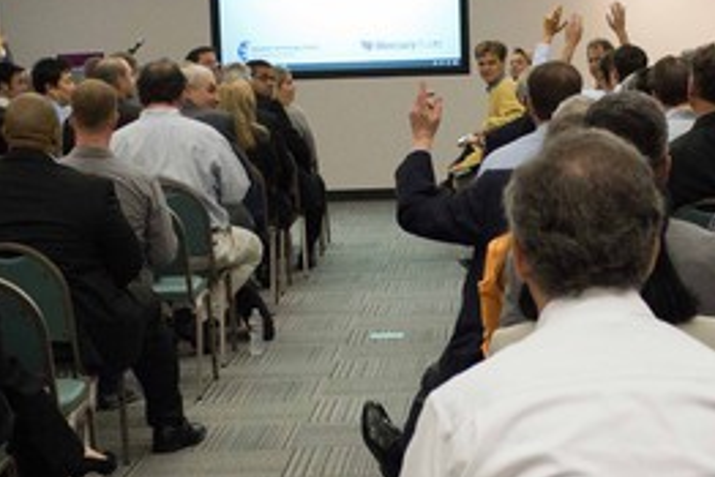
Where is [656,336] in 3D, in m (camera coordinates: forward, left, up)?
(2.54, -0.40, -0.13)

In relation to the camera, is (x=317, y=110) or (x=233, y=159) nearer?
(x=233, y=159)

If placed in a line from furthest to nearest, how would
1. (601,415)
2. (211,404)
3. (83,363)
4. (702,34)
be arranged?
1. (702,34)
2. (211,404)
3. (83,363)
4. (601,415)

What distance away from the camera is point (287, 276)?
11540 mm

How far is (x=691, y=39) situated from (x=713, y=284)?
522 inches

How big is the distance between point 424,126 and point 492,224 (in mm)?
391

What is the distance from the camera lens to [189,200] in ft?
26.4

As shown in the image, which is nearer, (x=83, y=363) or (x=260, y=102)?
(x=83, y=363)

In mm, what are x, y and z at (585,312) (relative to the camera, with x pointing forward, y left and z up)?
(2572, -312, -100)

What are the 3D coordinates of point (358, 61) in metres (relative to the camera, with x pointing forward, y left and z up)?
(16.79, -0.02, 1.56)

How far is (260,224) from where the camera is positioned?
32.0 feet

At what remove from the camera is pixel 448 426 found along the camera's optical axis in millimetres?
2379

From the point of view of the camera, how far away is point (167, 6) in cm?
1700

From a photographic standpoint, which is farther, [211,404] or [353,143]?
[353,143]

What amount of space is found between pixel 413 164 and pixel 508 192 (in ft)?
8.85

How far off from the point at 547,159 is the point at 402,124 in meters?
14.2

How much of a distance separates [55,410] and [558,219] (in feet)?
9.28

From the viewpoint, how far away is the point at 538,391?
2378 millimetres

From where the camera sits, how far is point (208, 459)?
22.8ft

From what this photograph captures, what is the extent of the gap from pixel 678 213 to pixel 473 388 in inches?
161

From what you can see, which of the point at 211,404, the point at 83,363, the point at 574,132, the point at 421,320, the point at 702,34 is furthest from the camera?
the point at 702,34

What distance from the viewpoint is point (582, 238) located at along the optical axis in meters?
2.61

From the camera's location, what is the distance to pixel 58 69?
33.6 feet
